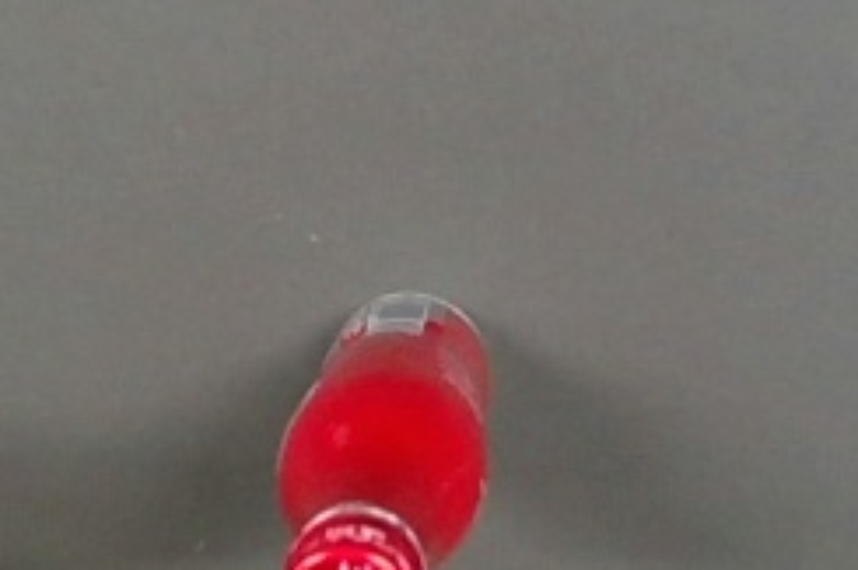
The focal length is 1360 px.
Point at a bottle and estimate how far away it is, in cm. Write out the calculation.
Position in the image: (379, 470)
Opposite edges: (278, 475), (484, 483)
Size in pixels = sqrt((484 - 278)^2 + (483 - 475)^2) = 206 px
Physical size: about 5.1 cm
Depth = focal length * physical size / size in pixels = 1360 * 5.1 / 206 = 33.7 cm
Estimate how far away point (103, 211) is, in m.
0.429
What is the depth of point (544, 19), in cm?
41.9
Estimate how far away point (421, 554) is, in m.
0.286
